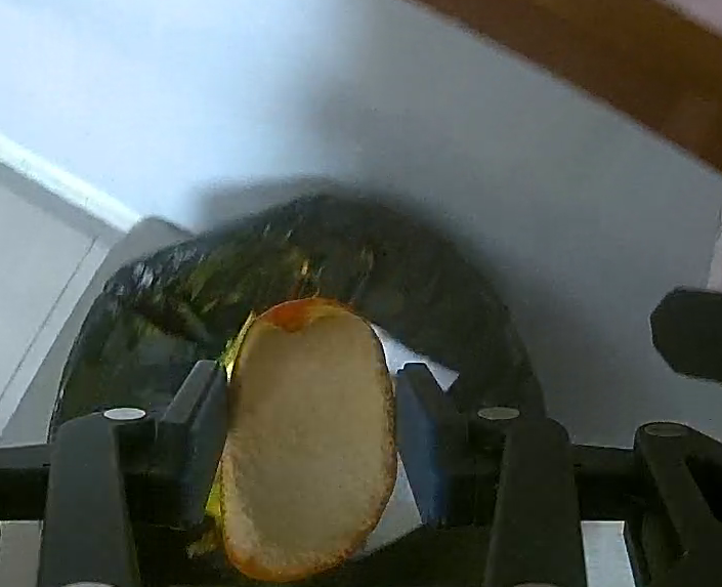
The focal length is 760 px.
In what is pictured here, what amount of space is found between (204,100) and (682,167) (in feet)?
0.935

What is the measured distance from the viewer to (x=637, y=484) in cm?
9.2

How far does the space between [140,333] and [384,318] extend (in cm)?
16.8

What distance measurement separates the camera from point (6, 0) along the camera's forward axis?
0.440 m

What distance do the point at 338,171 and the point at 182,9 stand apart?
5.73 inches

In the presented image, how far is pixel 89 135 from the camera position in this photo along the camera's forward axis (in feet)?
1.933

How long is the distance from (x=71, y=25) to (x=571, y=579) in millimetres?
461

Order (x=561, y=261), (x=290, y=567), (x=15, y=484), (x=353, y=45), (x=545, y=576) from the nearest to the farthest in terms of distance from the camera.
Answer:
1. (x=545, y=576)
2. (x=15, y=484)
3. (x=290, y=567)
4. (x=353, y=45)
5. (x=561, y=261)

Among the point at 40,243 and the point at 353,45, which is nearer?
the point at 353,45

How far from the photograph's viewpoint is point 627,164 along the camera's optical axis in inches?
13.24

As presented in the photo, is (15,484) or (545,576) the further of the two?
(15,484)

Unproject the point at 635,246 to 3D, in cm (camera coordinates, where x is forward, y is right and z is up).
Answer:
(39.9, 15.0, 2.3)

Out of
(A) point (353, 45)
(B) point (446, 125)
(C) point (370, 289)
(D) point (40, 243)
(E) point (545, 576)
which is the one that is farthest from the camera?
(D) point (40, 243)

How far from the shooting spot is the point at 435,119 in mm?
374

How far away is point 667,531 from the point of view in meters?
0.076

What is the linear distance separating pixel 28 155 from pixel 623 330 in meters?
0.565

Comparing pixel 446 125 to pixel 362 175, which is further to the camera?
pixel 362 175

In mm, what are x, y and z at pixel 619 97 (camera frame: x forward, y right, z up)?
(267, 97, 70)

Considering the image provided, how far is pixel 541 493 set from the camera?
3.28 inches

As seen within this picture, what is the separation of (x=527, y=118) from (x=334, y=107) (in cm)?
11.1

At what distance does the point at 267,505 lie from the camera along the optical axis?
0.135 meters

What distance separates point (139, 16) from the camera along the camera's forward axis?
39.1cm

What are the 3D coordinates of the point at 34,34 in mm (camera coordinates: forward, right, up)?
(470, -225, 174)
